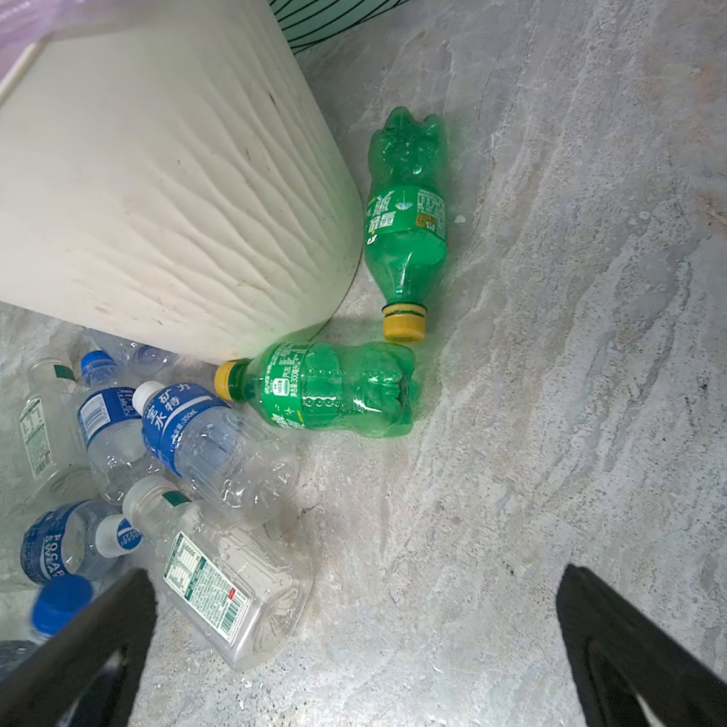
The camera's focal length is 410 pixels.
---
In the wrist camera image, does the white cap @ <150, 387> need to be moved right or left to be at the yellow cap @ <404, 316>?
Right.
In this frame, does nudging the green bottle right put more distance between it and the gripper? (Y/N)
N.
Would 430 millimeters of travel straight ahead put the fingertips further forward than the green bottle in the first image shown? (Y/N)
Y.
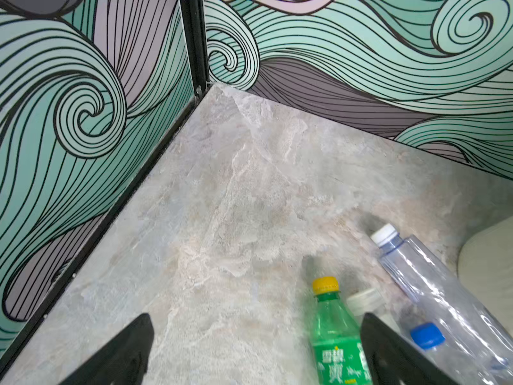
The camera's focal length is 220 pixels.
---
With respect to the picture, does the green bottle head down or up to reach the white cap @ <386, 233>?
Up.
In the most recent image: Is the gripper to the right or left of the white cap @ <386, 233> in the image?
Left.
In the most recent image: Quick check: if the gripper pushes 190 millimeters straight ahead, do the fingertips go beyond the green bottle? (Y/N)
Y.
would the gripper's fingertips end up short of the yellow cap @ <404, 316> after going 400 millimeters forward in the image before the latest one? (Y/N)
N.
